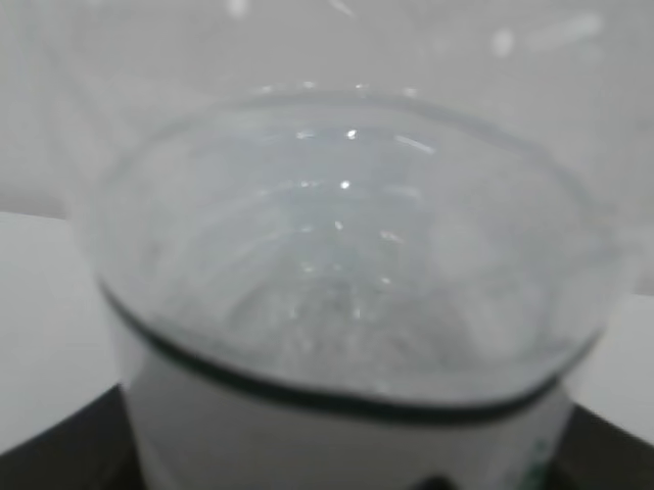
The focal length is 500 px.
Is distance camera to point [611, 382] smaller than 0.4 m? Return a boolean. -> true
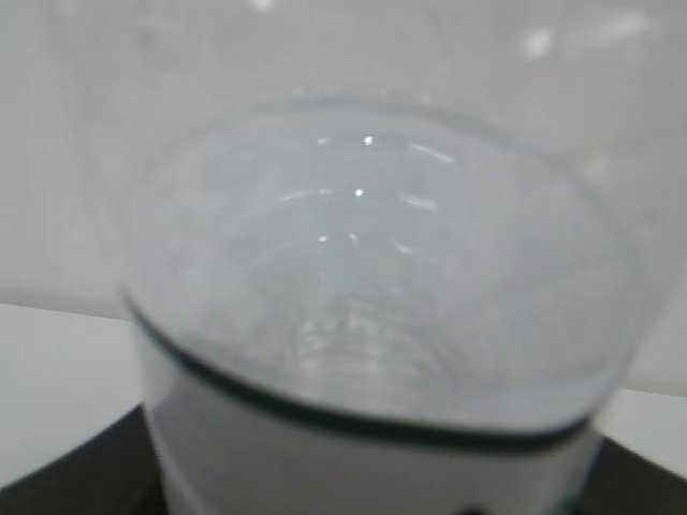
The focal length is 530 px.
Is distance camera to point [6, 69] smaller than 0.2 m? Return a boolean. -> false
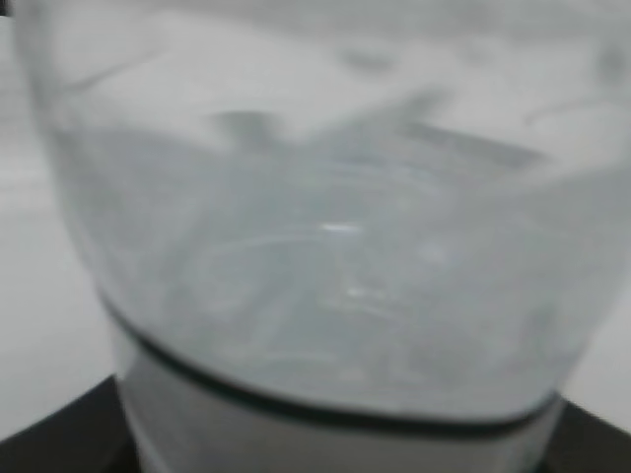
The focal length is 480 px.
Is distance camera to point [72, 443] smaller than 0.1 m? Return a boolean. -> true
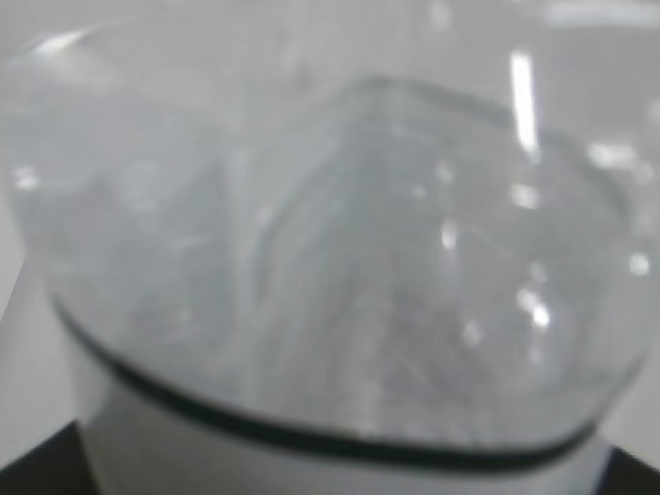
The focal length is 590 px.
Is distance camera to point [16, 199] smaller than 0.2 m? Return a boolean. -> false
